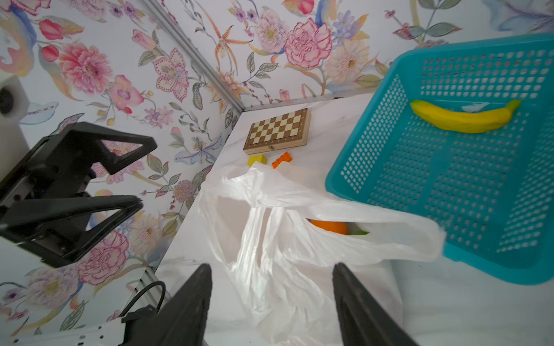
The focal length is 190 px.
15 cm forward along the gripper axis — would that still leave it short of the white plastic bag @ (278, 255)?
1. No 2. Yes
1
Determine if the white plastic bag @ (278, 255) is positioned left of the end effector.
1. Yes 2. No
2
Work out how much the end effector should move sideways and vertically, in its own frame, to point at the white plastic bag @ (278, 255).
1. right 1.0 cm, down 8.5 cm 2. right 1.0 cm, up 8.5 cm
1
